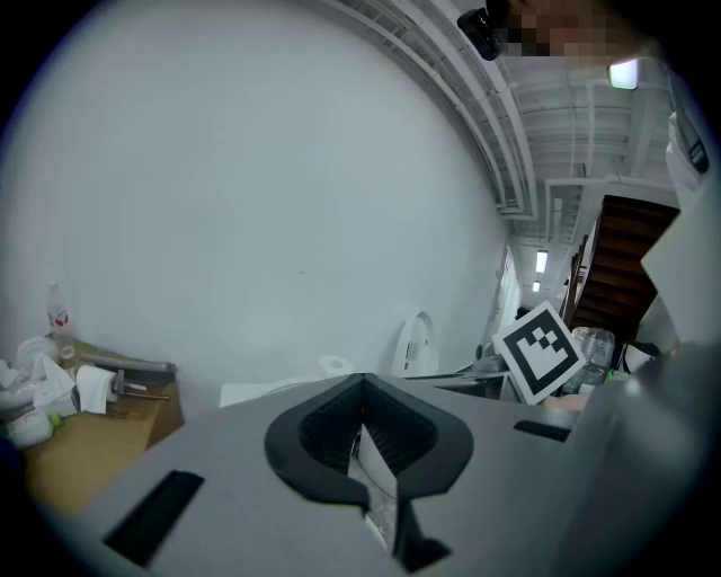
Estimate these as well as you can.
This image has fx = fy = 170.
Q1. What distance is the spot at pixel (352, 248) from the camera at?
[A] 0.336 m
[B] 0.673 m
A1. [B] 0.673 m

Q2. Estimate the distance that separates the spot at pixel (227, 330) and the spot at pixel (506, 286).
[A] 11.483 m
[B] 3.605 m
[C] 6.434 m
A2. [B] 3.605 m

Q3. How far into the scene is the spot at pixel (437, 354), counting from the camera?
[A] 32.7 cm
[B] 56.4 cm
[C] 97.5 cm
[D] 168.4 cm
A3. [C] 97.5 cm

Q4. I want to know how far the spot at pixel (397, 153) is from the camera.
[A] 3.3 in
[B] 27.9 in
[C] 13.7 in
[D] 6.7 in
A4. [B] 27.9 in

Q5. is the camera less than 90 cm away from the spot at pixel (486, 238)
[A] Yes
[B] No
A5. [B] No

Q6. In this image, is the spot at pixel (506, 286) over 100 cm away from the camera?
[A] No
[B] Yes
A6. [B] Yes

